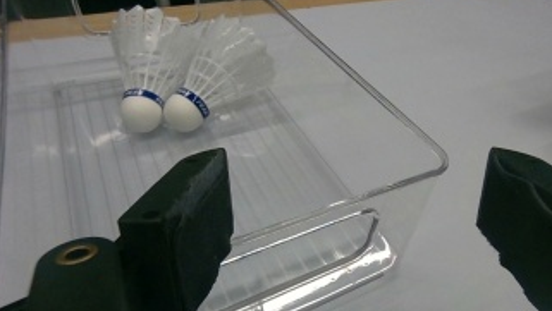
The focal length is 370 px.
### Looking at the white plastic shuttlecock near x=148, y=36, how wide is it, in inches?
About 1.7 inches.

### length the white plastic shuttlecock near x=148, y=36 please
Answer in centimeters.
About 7.4 centimeters.

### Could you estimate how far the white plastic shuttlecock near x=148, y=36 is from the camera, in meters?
About 0.251 meters.

